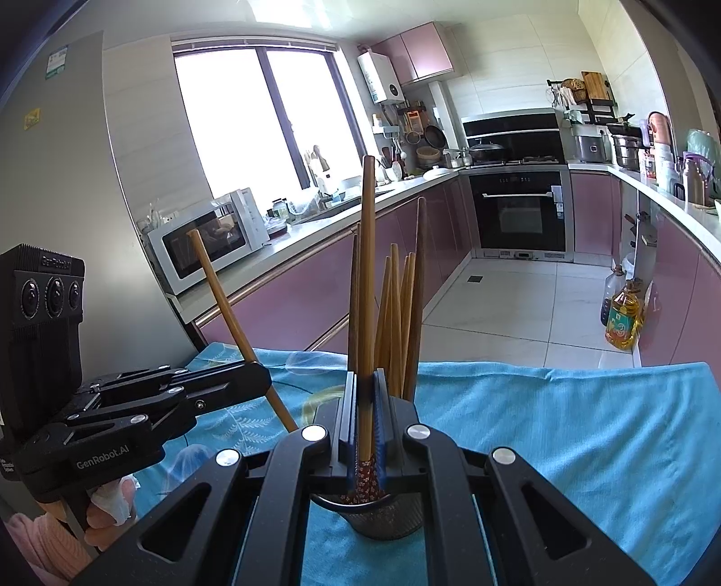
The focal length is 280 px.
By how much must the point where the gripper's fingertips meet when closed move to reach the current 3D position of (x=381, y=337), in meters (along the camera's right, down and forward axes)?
(0.012, -0.019, 0.058)

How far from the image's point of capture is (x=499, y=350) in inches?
51.49

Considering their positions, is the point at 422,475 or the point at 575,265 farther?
the point at 575,265

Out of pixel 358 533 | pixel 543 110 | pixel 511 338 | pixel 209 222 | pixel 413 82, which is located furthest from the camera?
pixel 413 82

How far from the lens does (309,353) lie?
0.436 meters

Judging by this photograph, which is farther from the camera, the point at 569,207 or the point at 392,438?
the point at 569,207

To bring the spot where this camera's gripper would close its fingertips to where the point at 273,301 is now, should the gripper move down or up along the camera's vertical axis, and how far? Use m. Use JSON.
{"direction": "up", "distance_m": 0.072}

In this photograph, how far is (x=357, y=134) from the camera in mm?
2036

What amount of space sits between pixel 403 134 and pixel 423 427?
8.936 feet

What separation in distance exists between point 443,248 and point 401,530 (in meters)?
1.866

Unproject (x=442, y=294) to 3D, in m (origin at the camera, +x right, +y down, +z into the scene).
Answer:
(0.564, -0.126, 1.897)

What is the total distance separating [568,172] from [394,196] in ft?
4.494

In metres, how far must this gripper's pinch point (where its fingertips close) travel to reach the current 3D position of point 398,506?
0.097

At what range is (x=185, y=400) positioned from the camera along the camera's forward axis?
0.102m

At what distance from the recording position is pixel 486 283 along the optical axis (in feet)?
6.201

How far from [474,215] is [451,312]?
3.129 feet

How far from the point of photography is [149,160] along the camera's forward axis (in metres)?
0.854

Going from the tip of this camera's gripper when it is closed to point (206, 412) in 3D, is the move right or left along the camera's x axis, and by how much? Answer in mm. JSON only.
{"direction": "left", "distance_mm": 75}

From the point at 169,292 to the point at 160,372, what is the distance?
2.881 ft

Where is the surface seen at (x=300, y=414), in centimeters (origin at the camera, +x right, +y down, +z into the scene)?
(-8.1, 13.3, 33.9)

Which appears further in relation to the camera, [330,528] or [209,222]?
[209,222]

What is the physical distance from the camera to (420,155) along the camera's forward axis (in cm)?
232.8

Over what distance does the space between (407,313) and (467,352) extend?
1329 mm

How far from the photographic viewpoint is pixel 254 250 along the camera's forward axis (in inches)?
37.49

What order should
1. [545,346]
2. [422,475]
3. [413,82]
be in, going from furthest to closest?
1. [413,82]
2. [545,346]
3. [422,475]

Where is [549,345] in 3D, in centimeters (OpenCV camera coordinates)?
(96.9, 17.3, 119.0)

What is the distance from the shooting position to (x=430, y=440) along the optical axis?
73 mm
